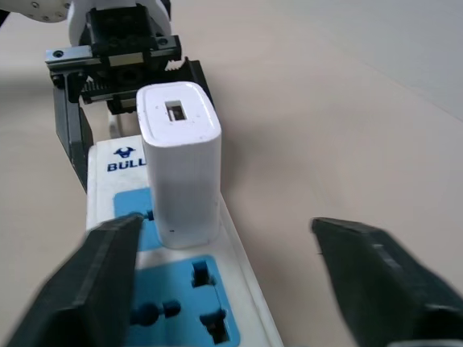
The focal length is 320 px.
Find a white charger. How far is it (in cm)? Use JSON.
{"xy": [181, 170], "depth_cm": 9.9}
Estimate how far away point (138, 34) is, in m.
0.181
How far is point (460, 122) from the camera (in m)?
0.231
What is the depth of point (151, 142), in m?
0.094
